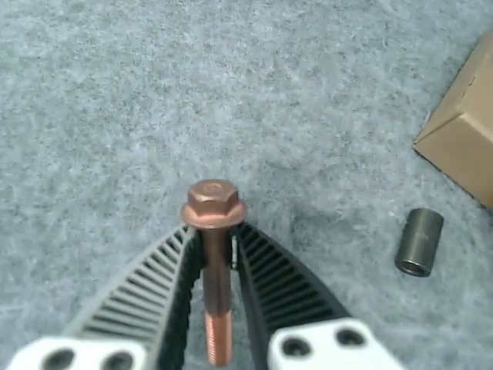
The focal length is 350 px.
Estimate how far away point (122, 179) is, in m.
0.187
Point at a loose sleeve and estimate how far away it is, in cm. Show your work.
Position in the image: (418, 241)
Edges: (410, 274), (429, 209)
Size in the image = √((429 - 410)² + (274 - 209)²) = 68 px
Actual size ≈ 3.9 cm
Distance = focal length · actual size / size in the image = 350 · 3.9 / 68 = 20.1 cm
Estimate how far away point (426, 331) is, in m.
0.174
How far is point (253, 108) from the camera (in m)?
0.219
